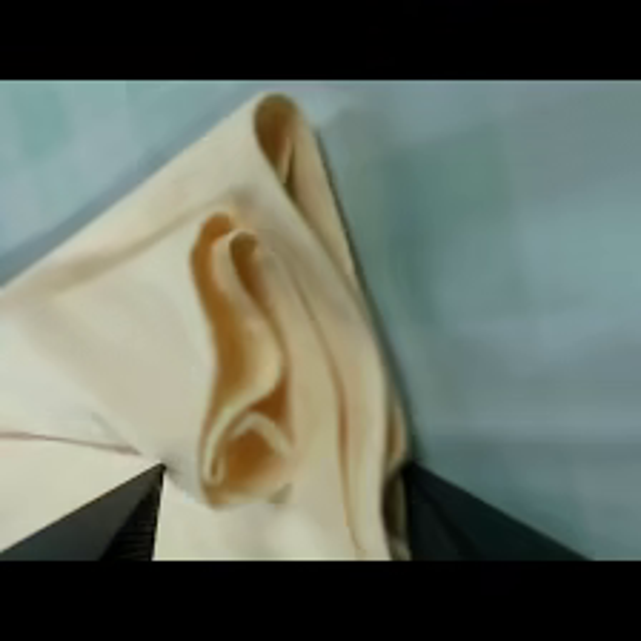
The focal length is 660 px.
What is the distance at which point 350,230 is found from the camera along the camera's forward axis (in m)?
0.170

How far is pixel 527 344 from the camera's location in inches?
5.65

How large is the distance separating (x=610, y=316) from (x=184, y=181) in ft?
0.375

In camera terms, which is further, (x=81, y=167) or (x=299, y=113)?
(x=81, y=167)

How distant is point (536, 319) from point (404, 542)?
2.80 inches

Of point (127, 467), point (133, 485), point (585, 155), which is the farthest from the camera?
point (127, 467)

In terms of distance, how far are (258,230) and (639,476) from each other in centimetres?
10.5

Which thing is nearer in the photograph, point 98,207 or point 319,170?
point 319,170

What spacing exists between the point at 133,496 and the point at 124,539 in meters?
0.012

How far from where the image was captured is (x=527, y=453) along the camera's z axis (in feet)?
0.493

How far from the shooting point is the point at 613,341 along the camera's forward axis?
0.430 feet

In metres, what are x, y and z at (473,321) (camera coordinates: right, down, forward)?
(0.045, -0.008, 0.152)

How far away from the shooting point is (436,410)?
16.5 cm

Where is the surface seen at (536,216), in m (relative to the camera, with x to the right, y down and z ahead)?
(0.053, -0.029, 0.136)

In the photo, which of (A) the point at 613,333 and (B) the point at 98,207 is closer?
(A) the point at 613,333

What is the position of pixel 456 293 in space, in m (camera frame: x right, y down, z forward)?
(0.041, -0.015, 0.153)

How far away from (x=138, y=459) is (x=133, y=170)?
101 mm

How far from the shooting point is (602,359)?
0.438ft

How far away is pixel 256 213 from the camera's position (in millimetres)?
172

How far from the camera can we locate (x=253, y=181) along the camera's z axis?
6.70 inches

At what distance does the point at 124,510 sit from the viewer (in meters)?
0.158

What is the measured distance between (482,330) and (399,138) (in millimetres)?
48

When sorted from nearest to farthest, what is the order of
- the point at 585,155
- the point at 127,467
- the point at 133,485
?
the point at 585,155, the point at 133,485, the point at 127,467
